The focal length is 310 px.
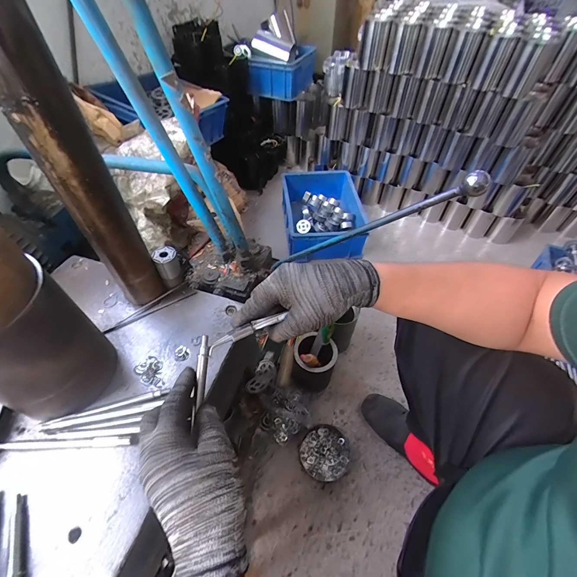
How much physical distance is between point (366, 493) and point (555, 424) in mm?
477

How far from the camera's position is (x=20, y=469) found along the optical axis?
0.372m

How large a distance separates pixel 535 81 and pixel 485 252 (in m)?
0.599

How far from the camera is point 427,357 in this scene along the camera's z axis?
487 mm

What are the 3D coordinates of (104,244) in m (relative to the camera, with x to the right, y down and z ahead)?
(-0.252, -0.061, 0.423)

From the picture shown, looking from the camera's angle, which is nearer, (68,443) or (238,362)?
(68,443)

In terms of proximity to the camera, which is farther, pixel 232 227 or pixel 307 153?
pixel 307 153

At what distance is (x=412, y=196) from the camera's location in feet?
4.352

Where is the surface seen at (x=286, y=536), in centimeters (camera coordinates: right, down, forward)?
(-0.4, 54.6, 67.9)

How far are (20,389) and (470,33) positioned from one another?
1277mm

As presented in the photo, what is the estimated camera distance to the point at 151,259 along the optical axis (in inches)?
19.32

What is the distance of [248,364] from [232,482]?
18.69 inches

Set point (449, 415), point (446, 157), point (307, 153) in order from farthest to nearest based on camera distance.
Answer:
point (307, 153), point (446, 157), point (449, 415)

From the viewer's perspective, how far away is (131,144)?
0.705 metres

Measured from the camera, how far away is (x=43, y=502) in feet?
1.162

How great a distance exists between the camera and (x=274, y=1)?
6.445 feet

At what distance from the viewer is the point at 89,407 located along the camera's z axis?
41.1cm

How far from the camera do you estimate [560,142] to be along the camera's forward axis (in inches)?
42.34

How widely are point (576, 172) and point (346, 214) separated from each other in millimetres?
812

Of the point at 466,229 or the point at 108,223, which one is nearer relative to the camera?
the point at 108,223

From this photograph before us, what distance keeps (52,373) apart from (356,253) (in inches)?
41.13

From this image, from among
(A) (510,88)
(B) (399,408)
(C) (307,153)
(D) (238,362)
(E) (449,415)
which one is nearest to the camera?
(E) (449,415)

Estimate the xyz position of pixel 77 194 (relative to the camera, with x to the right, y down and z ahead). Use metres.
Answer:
(-0.245, -0.109, 0.359)
